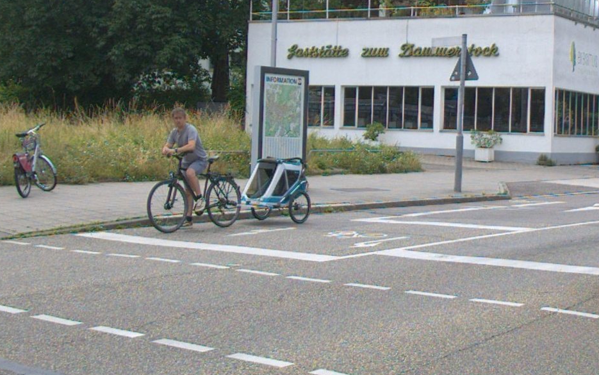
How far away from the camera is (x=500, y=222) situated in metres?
16.1

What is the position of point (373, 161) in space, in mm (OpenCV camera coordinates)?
(1986, -647, 27511)

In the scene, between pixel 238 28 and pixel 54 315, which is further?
pixel 238 28

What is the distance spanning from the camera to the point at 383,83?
38.2 metres

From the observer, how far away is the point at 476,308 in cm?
850

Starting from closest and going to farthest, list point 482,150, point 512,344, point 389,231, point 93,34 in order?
point 512,344, point 389,231, point 482,150, point 93,34

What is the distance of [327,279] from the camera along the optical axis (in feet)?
33.3

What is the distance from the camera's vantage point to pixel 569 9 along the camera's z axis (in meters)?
35.9

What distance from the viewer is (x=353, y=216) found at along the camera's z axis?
17.6 m

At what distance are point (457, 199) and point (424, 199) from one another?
1138 mm

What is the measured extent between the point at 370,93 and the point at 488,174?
9.26 m

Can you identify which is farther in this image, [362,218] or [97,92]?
[97,92]

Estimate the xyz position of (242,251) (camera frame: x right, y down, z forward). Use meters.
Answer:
(-0.66, 0.72, 12.44)

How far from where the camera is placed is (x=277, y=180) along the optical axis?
1593 centimetres

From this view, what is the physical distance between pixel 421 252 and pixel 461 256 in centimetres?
61

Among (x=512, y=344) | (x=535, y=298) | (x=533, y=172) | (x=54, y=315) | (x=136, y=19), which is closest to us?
(x=512, y=344)

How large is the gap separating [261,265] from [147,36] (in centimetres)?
3120

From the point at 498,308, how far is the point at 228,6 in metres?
37.1

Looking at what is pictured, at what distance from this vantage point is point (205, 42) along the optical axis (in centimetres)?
4466

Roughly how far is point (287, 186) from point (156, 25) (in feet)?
85.8

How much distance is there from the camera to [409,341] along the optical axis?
282 inches

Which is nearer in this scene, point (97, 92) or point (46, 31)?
point (46, 31)

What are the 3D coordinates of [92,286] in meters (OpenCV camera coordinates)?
(-1.88, 0.85, 9.73)
